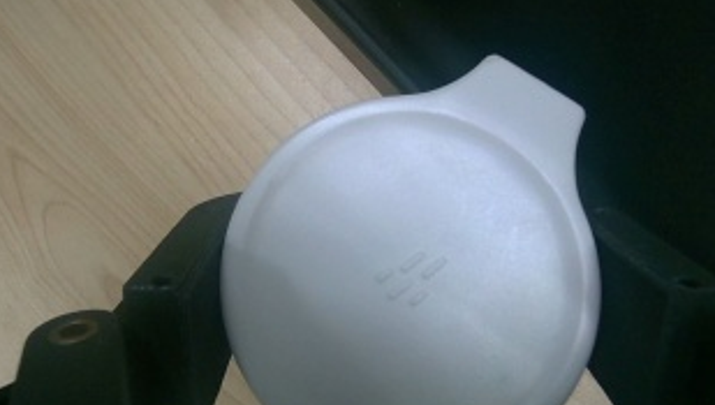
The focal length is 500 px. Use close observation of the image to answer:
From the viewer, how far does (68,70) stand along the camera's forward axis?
0.323 metres

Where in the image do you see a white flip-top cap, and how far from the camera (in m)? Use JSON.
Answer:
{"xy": [410, 290], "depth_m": 0.079}

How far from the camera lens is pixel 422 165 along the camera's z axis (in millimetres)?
84

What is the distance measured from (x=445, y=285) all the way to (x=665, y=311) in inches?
1.19

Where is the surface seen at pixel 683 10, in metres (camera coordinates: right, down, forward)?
(0.188, -0.111, 0.287)

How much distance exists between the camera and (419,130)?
86mm

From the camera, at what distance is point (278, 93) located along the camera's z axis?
312 mm

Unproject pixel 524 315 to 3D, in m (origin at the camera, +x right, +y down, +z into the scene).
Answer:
(0.026, 0.018, 0.078)

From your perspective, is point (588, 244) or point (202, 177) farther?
point (202, 177)

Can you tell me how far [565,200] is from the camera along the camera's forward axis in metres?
0.083

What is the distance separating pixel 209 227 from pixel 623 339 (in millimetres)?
68

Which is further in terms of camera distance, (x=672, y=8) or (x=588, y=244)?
(x=672, y=8)

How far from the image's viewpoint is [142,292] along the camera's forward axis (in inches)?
2.64

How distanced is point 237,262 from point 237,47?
0.882ft

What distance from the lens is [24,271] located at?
293mm

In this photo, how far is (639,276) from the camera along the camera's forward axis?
0.074m

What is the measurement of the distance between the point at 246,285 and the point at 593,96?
0.869ft
